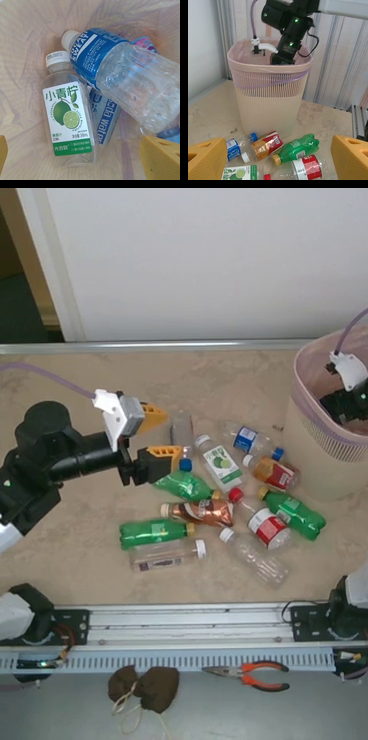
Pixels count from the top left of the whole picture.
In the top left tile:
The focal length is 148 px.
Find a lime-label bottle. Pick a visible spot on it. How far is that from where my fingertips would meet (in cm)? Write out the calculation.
Where the fingertips would meet: pixel (72, 142), depth: about 9.4 cm
Lime-label bottle: pixel (66, 124), depth: about 19.7 cm
Forward = object depth - fingertip depth = 19.7 - 9.4 = 10.3 cm
Right of the fingertips: about -0.7 cm
Down from the fingertips: about 1.3 cm
Distance = sqrt(forward^2 + right^2 + down^2) = sqrt(10.3^2 + (-0.7)^2 + 1.3^2) = 10.4 cm
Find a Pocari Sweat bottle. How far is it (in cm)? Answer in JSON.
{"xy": [120, 71], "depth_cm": 14.1}
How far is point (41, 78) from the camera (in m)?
0.21
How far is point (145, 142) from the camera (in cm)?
8.7
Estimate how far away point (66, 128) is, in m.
0.20
